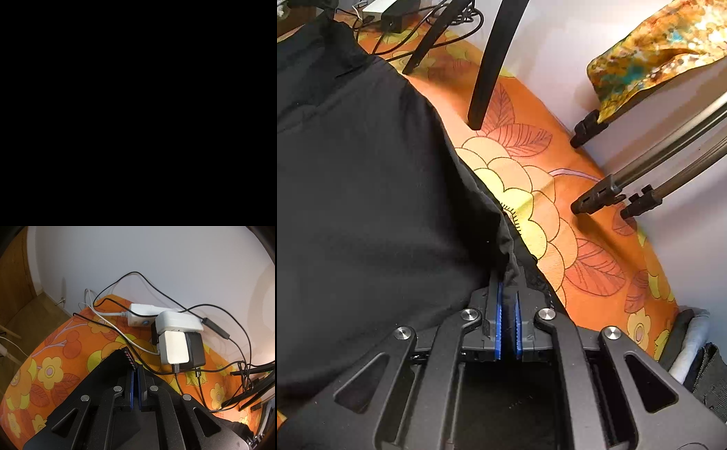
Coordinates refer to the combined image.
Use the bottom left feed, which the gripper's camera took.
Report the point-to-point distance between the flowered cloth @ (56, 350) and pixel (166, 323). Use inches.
8.6
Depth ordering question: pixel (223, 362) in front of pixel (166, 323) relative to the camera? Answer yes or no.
no
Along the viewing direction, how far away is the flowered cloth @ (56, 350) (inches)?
6.8
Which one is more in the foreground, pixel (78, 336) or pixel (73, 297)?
pixel (78, 336)
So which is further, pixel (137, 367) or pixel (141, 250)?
pixel (141, 250)
